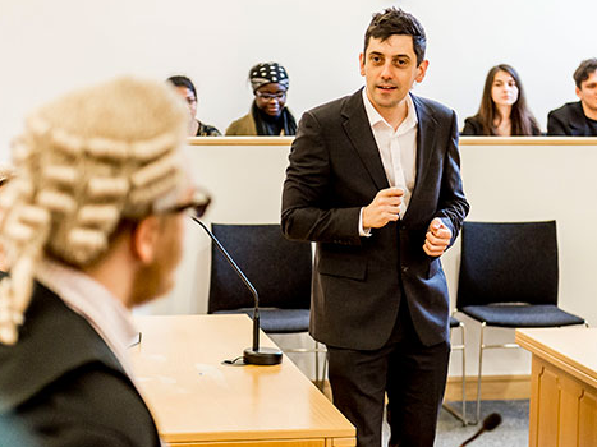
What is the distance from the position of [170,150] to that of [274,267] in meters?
4.62

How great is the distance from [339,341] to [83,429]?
8.63ft

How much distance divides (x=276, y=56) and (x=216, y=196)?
245cm

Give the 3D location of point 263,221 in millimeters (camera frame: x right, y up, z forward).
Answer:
(-174, 10, 5659)

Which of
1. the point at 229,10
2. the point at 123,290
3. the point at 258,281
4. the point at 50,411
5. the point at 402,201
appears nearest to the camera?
the point at 50,411

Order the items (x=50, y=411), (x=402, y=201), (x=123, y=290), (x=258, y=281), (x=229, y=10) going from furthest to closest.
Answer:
(x=229, y=10)
(x=258, y=281)
(x=402, y=201)
(x=123, y=290)
(x=50, y=411)

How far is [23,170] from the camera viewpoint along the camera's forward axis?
0.89 meters

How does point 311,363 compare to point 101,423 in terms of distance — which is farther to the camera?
point 311,363

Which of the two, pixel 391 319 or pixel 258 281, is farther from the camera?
pixel 258 281

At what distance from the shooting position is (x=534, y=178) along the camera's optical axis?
227 inches

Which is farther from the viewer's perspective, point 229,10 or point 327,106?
point 229,10

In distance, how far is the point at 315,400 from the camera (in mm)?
2873

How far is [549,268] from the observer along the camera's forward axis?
5.65 m

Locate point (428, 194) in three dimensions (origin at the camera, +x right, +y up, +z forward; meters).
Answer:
(0.40, 0.09, 3.40)

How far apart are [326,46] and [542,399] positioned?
4645mm

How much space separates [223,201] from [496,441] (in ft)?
5.82

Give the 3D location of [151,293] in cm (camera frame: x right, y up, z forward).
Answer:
(-13, -6, 96)

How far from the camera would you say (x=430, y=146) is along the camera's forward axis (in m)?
3.42

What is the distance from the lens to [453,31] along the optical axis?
8.15 metres

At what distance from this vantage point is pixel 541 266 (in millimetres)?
5645

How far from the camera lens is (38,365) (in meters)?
0.82

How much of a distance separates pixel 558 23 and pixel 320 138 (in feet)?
17.8

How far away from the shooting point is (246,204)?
5638mm
